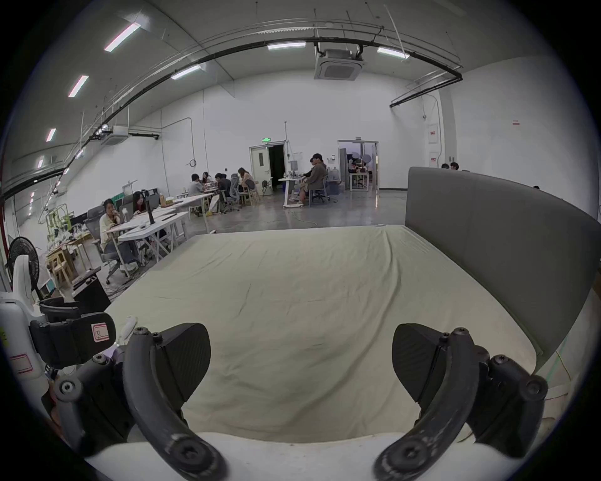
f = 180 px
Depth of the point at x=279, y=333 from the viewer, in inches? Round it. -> 21 inches
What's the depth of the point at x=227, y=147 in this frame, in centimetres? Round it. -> 630 centimetres
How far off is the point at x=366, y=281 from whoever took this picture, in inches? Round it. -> 30 inches
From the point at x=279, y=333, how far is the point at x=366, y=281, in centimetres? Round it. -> 44 centimetres
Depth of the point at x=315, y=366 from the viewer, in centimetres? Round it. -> 42 centimetres
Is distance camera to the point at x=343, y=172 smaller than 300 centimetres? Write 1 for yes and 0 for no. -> 0
